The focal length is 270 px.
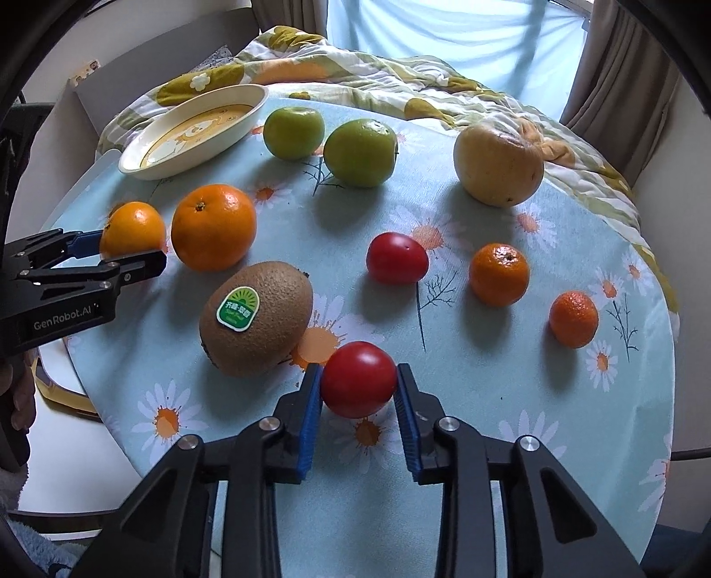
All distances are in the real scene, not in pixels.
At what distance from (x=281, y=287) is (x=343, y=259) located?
55mm

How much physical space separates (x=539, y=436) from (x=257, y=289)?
0.17 metres

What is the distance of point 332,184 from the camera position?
19.9 cm

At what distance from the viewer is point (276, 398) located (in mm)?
130

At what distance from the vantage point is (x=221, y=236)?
5.33 inches

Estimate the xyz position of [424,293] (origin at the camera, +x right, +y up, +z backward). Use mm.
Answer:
(40, 6, -157)

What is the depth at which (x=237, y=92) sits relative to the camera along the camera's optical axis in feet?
0.86

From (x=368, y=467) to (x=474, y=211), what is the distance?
0.19 m

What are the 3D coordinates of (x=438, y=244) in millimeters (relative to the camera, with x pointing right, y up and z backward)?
(55, 39, -173)

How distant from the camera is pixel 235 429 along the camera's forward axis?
12.2 cm

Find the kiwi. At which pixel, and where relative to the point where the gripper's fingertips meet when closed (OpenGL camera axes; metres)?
[258,318], offset (-0.044, 0.030, 0.016)

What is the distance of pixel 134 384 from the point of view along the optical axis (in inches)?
5.03

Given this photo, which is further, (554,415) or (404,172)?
(404,172)

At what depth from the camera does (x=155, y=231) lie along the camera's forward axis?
0.473ft

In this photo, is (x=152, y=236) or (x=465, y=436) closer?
(x=465, y=436)

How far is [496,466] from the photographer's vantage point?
0.206 feet

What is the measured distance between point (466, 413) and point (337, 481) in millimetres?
74

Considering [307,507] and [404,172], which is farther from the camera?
[404,172]
